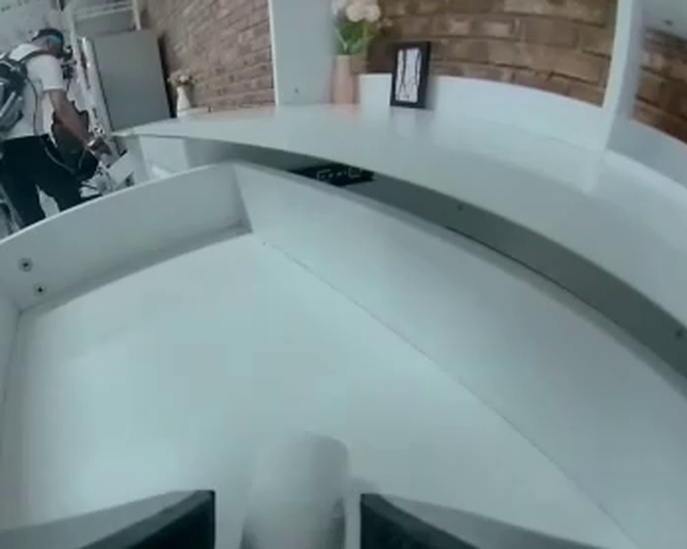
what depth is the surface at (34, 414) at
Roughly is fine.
Roughly 5 inches
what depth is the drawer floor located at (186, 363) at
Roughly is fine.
Roughly 7 inches
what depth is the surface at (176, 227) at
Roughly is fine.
Roughly 12 inches
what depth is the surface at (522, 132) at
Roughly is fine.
Roughly 23 inches
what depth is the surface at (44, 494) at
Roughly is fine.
Roughly 3 inches
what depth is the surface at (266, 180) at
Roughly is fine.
Roughly 11 inches
